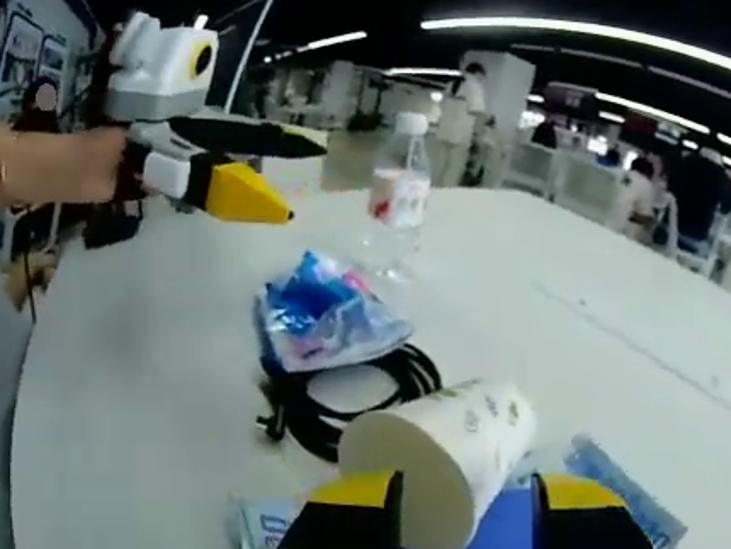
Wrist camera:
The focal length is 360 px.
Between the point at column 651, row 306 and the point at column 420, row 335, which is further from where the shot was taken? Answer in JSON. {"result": "point at column 651, row 306"}
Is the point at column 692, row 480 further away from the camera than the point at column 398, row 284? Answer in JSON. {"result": false}
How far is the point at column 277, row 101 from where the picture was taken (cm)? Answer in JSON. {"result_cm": 517.3}
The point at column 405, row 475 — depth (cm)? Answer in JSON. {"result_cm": 11.7}
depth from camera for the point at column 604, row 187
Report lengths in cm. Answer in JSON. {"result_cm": 201.5}
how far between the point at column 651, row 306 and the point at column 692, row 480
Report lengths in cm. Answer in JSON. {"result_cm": 33.1}
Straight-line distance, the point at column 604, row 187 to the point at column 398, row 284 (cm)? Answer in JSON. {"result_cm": 233.4}
